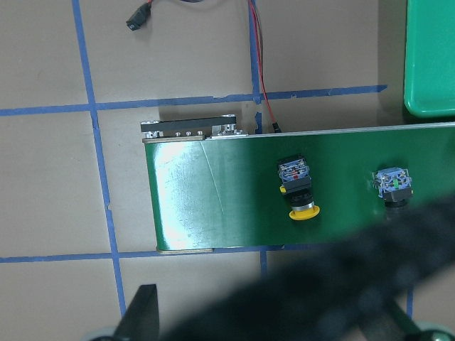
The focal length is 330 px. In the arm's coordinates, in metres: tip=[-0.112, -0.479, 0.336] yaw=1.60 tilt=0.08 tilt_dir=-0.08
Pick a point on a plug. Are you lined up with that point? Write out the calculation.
Plug: at (143, 12)
Spot straight below the gripper: (242, 174)
Error right in the image ≈ -0.127 m
Error up in the image ≈ 0.213 m
Image right, in the arm's axes = (cos(yaw), sin(yaw)) = (cos(1.60), sin(1.60)) = (-0.029, 1.000)
Image up, in the arm's axes = (-sin(yaw), cos(yaw)) = (-1.000, -0.029)
Move = error right · image right + error up · image up = -0.127 · (-0.029, 1.000) + 0.213 · (-1.000, -0.029) = (-0.209, -0.133) m
New position = tip + move = (-0.112, -0.479) + (-0.209, -0.133) = (-0.321, -0.612) m
Length of the move = √((-0.209)² + (-0.133)²) = 0.248 m
Lined up (within 0.02 m)? 0.248 ≥ 0.02, so no
